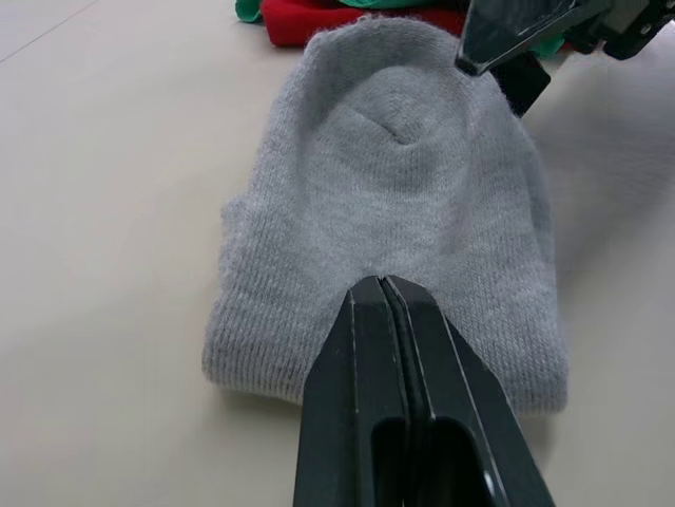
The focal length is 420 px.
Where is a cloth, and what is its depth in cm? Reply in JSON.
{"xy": [397, 168], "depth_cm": 13.0}
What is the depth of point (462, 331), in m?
0.090
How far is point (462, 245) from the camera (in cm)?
10.4
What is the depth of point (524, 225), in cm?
10.2
